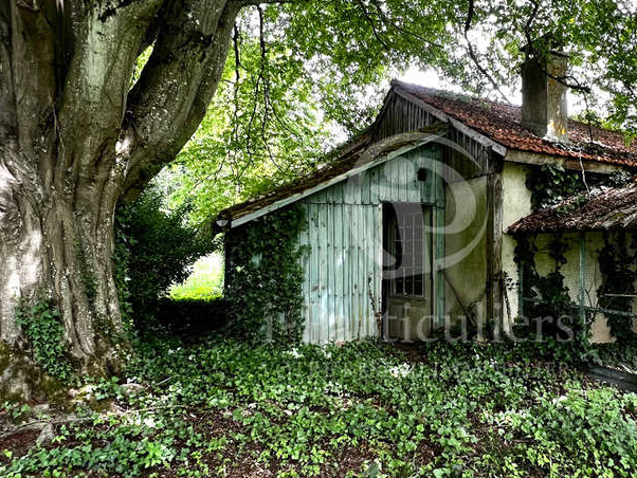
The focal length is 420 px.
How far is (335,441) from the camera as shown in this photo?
13.3 feet

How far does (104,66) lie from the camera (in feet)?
16.2

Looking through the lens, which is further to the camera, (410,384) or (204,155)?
(204,155)

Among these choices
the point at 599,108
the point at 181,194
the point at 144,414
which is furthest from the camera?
the point at 181,194

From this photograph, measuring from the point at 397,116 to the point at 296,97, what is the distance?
96.8 inches

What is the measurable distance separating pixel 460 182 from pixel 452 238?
1.13m

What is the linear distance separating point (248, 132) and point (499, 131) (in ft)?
17.2

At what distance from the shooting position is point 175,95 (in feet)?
19.0

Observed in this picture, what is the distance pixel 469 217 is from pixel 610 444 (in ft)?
16.0

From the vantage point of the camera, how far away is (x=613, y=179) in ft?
24.7

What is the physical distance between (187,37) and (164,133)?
1.19m

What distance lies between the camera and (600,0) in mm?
5121

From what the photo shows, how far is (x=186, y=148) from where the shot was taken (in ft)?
41.7

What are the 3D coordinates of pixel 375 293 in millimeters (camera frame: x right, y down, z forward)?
(1148, 1041, 7886)

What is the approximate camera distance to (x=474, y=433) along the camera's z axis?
13.4 feet

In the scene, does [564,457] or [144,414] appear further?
[144,414]

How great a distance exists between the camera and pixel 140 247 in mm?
10063

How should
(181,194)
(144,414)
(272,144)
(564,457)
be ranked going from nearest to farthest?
(564,457)
(144,414)
(272,144)
(181,194)

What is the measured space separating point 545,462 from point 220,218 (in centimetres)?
541

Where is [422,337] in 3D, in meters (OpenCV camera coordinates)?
(2.11, 1.96, 8.01)

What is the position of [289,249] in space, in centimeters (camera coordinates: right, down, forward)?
(-36, 18, 719)

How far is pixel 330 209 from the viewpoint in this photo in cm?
752

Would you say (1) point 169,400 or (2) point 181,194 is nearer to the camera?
(1) point 169,400
